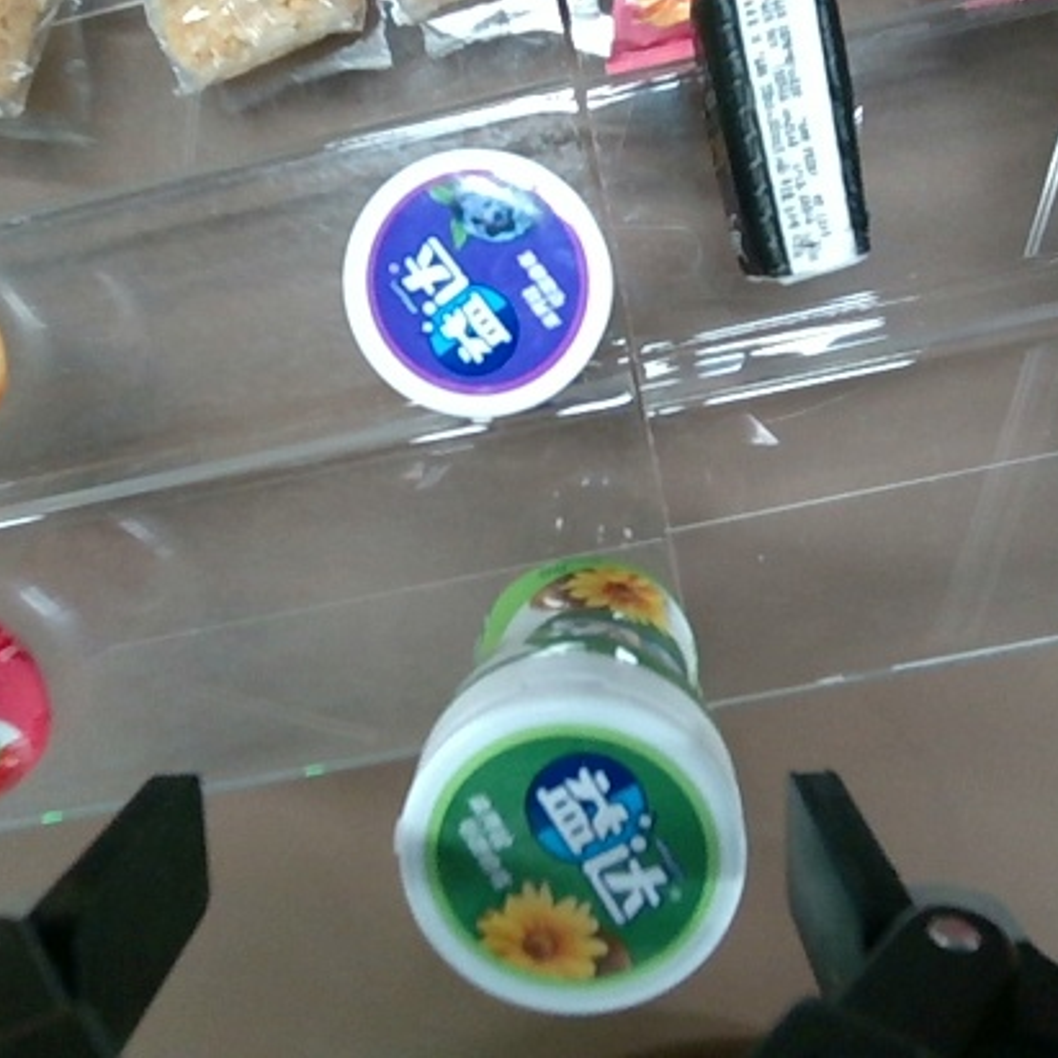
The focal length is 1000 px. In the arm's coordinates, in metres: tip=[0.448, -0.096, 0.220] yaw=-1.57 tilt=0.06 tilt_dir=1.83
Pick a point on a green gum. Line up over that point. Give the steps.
Green gum: pixel (575, 830)
Where the gripper would land: (505, 782)
Offset right in the picture ≈ 0.011 m
Offset up in the picture ≈ -0.006 m
Picture right, in the arm's axes = (cos(yaw), sin(yaw)) = (cos(-1.57), sin(-1.57)) = (0.001, -1.000)
Picture up, in the arm's axes = (-sin(yaw), cos(yaw)) = (1.000, 0.001)
Move = offset right × picture right + offset up × picture up = 0.011 × (0.001, -1.000) + (-0.006) × (1.000, 0.001) = (-0.006, -0.011) m
Goal = tip + move = (0.448, -0.096) + (-0.006, -0.011) = (0.442, -0.107) m
Length of the move = √((-0.006)² + (-0.011)²) = 0.013 m
Lined up already (within 0.02 m)? 0.013 < 0.02, so yes
